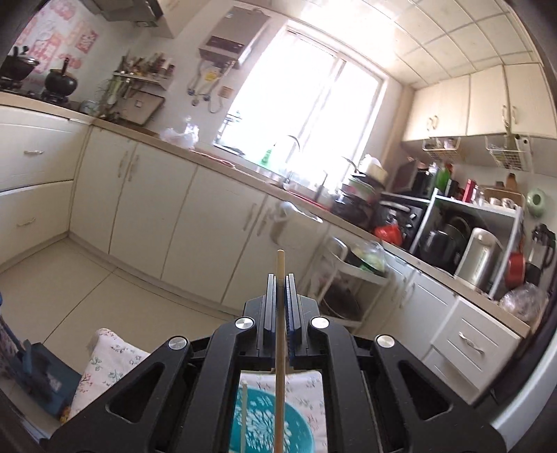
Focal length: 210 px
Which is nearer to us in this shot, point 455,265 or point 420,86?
point 455,265
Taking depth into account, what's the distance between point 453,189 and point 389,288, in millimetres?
760 millimeters
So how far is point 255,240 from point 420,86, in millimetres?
2202 millimeters
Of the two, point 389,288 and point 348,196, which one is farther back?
point 348,196
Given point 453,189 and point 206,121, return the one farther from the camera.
point 206,121
